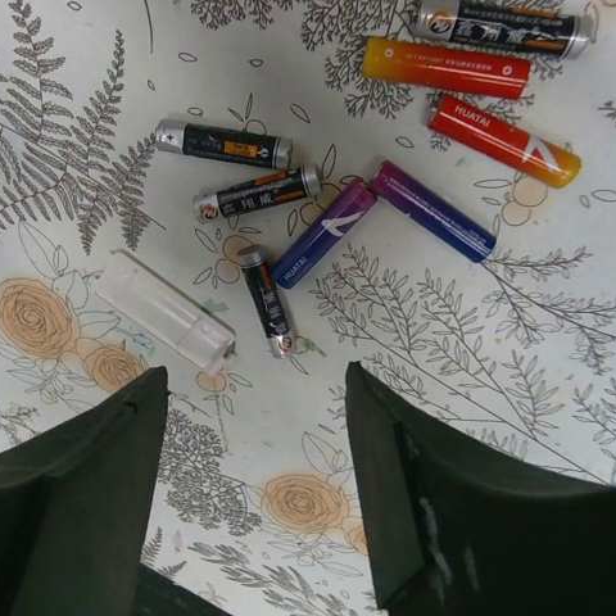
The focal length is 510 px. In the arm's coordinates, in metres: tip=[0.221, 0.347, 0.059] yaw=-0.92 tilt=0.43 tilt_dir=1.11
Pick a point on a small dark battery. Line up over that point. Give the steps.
Small dark battery: at (253, 257)
Going straight down, the gripper lands at: (278, 320)
Offset right in the image ≈ -0.009 m
Offset up in the image ≈ 0.024 m
Image right, in the arm's axes = (cos(yaw), sin(yaw)) = (cos(-0.92), sin(-0.92)) = (0.606, -0.796)
Image up, in the arm's axes = (-sin(yaw), cos(yaw)) = (0.796, 0.606)
Move = offset right × image right + offset up × image up = -0.009 × (0.606, -0.796) + 0.024 × (0.796, 0.606) = (0.014, 0.022) m
New position = tip + move = (0.221, 0.347) + (0.014, 0.022) = (0.235, 0.369) m
Distance to move = √(0.014² + 0.022²) = 0.026 m
Lined up already (within 0.02 m)? 0.026 ≥ 0.02, so no
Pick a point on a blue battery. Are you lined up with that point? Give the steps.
Blue battery: at (356, 199)
Going straight down, the gripper lands at: (278, 320)
Offset right in the image ≈ 0.023 m
Offset up in the image ≈ 0.045 m
Image right, in the arm's axes = (cos(yaw), sin(yaw)) = (cos(-0.92), sin(-0.92)) = (0.606, -0.796)
Image up, in the arm's axes = (-sin(yaw), cos(yaw)) = (0.796, 0.606)
Move = offset right × image right + offset up × image up = 0.023 × (0.606, -0.796) + 0.045 × (0.796, 0.606) = (0.050, 0.009) m
New position = tip + move = (0.221, 0.347) + (0.050, 0.009) = (0.271, 0.356) m
Distance to move = √(0.050² + 0.009²) = 0.051 m
Lined up (within 0.02 m)? 0.051 ≥ 0.02, so no
